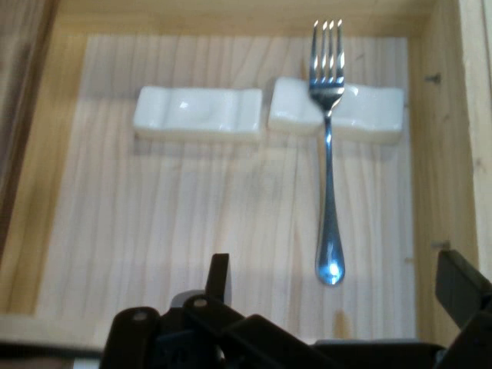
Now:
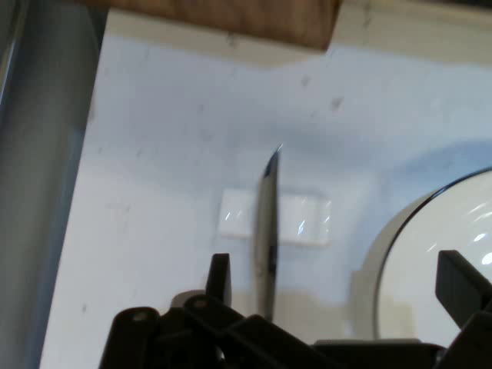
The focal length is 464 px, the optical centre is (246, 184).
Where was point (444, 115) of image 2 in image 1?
out of view
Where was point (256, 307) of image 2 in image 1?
out of view
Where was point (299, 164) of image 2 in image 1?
out of view
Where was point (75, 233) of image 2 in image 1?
out of view
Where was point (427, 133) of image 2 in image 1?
out of view
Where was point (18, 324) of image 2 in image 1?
out of view
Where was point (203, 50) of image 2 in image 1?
out of view
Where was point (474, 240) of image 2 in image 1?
out of view
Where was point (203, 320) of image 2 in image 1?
on the gripper
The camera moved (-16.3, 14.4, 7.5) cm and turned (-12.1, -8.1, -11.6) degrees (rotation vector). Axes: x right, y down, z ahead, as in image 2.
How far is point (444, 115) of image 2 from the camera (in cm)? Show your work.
In image 1: out of view, so can't triangulate
Depth ≈ 31.0 cm
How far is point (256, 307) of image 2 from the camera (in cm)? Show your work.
In image 1: out of view, so can't triangulate
Depth ≈ 31.4 cm
